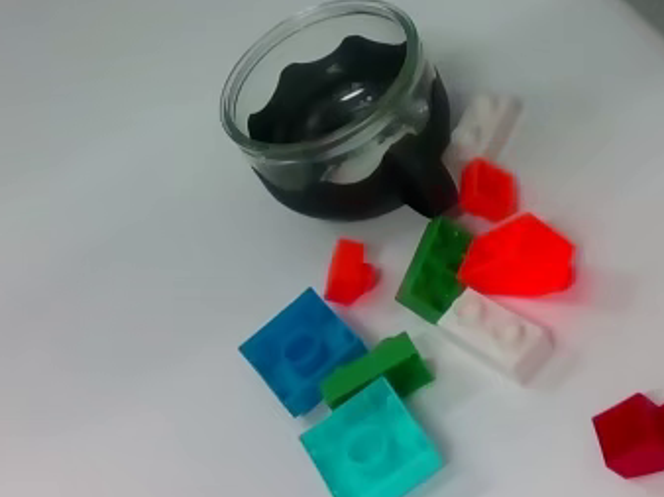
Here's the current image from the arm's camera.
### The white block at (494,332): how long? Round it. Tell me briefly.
Probably 3 centimetres.

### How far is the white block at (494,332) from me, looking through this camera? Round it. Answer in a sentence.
Its depth is about 36 centimetres.

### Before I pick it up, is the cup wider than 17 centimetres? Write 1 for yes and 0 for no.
0

